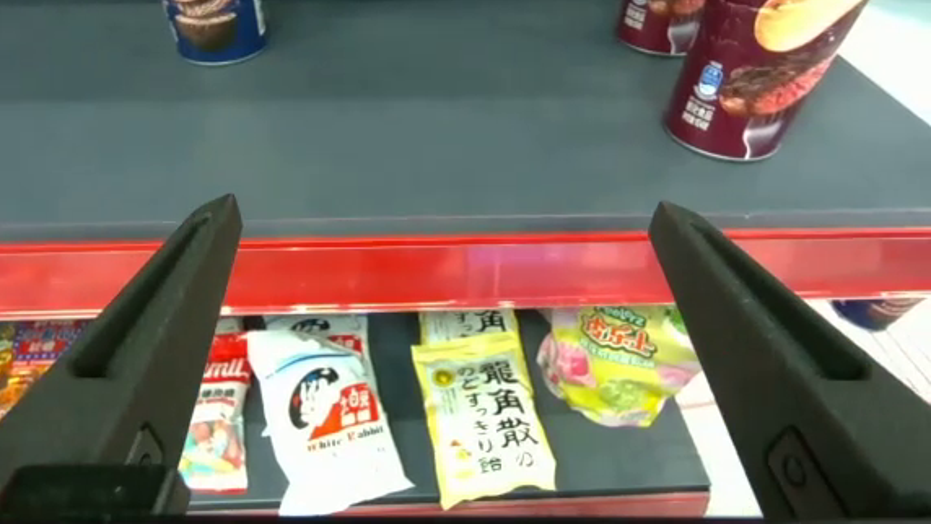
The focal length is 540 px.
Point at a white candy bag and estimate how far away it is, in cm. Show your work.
Position in the image: (324, 415)
Opposite edges: (268, 426), (379, 404)
Size in the image = √((379 - 268)² + (426 - 404)²) = 113 px
Physical size ≈ 12.2 cm
Depth = focal length × physical size / size in the image = 540 × 12.2 / 113 = 58.3 cm
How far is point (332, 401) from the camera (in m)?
0.571
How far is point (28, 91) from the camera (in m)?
0.360
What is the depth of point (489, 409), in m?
0.600
